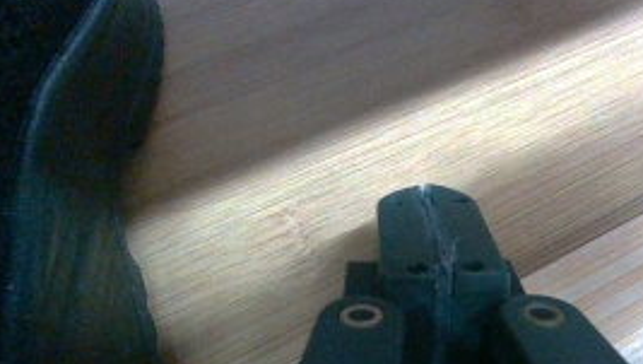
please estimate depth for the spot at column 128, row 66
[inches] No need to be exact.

Its depth is about 6 in.

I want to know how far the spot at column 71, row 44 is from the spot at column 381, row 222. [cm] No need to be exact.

Around 8 cm, point to point.

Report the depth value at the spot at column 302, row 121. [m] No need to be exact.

Estimated at 0.14 m.

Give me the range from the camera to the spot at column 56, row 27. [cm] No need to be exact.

That's 12 cm.

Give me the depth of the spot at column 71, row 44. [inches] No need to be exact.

I'd say 5 in.

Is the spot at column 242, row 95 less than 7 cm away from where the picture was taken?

No

